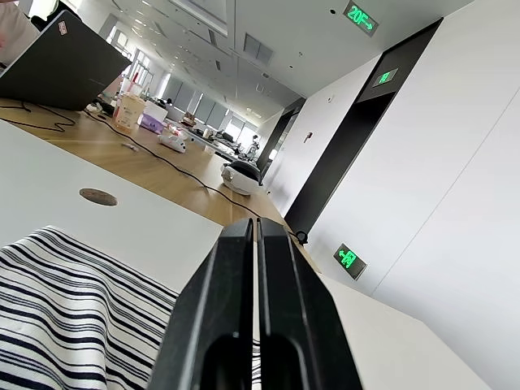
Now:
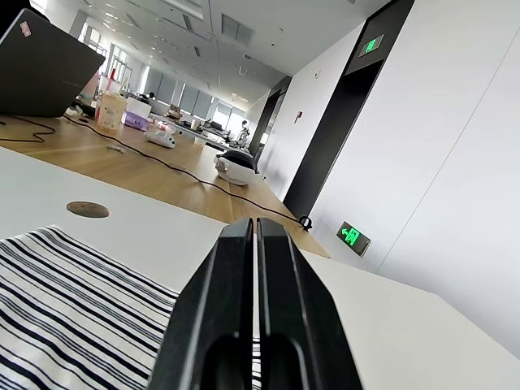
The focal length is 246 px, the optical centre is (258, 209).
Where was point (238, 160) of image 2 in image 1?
[244, 171]
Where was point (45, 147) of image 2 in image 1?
[64, 137]
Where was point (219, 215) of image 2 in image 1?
[220, 219]
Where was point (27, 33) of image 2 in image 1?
[63, 32]
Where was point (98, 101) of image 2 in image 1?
[118, 100]
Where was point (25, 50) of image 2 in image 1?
[60, 47]
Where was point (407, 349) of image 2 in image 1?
[384, 367]
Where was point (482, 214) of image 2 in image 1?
[477, 251]
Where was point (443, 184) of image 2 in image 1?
[442, 216]
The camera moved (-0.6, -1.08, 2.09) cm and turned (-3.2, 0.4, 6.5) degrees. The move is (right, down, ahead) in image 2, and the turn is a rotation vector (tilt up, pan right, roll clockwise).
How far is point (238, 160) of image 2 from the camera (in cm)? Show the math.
In image 1: (244, 171)
Lens distortion: small
Without the rotation = (244, 171) rotated by (3.2, -0.4, -6.5) degrees = (237, 159)
Shift in x = 237 - 238 = -1 px, too small to triangulate
Depth: about 100.2 cm
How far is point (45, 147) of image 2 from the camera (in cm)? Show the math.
In image 1: (64, 137)
Lens distortion: small
Without the rotation = (64, 137) rotated by (3.2, -0.4, -6.5) degrees = (50, 145)
Shift in x = 50 - 45 = 5 px, too small to triangulate
Depth: about 47.7 cm
